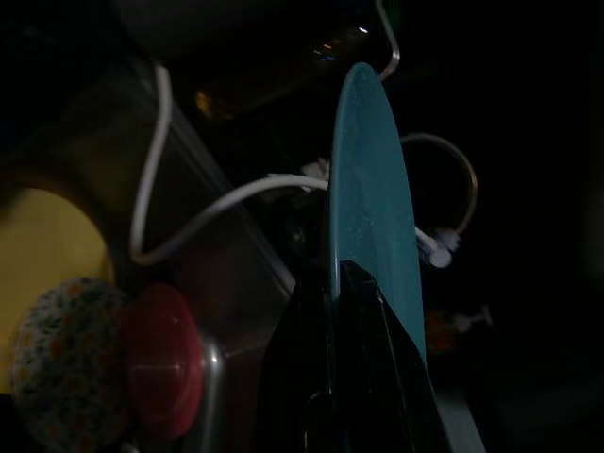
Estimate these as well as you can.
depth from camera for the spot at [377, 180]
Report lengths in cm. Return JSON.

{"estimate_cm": 22.6}

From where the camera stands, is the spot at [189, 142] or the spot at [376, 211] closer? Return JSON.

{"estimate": "spot at [376, 211]"}

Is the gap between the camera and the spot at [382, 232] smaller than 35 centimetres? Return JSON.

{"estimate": true}

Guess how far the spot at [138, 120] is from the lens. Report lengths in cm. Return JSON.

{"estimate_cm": 39.8}

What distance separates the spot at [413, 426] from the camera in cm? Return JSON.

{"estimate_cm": 6.1}

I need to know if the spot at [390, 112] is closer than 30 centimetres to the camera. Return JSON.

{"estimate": true}

